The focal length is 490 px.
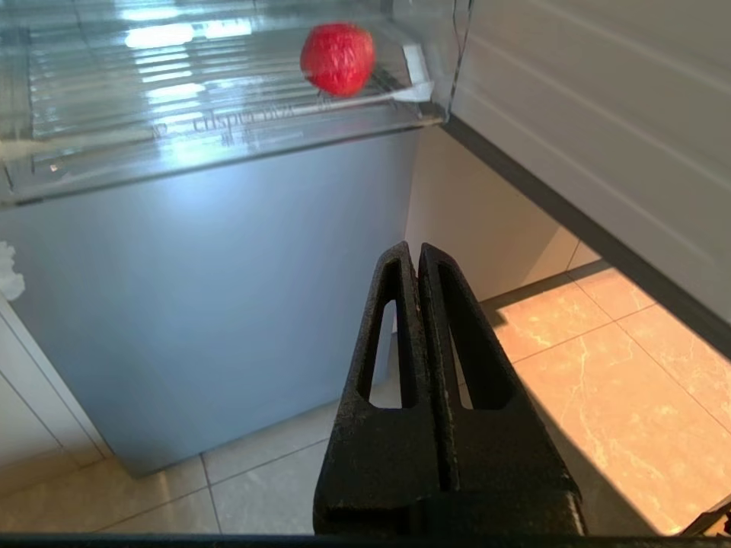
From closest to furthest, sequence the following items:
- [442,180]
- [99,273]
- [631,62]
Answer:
[631,62] → [99,273] → [442,180]

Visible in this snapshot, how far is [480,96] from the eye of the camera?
518 millimetres

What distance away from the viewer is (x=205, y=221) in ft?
2.283

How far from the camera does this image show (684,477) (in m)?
1.133

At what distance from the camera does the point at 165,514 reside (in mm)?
998

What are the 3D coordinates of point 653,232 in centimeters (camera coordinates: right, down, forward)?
(23.5, -3.4, 39.1)

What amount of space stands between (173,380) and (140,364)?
0.082m

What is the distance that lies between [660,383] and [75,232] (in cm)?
141.5

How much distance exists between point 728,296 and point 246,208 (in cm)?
57.9

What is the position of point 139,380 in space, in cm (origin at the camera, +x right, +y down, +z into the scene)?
(-38.8, 18.4, 84.3)

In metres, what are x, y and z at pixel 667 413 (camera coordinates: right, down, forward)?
(0.792, 0.366, 1.255)

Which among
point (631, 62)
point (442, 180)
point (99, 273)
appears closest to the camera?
point (631, 62)

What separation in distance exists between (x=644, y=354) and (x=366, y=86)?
1241mm

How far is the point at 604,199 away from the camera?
0.423 meters

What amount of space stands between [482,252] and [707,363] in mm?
807

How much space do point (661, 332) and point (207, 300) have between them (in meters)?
1.324

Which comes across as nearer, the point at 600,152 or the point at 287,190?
the point at 600,152

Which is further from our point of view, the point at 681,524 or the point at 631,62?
the point at 681,524

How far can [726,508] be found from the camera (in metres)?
0.990

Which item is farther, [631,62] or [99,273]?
[99,273]

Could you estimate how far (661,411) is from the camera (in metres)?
1.256

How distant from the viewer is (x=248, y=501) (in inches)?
40.45

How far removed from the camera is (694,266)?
1.219ft
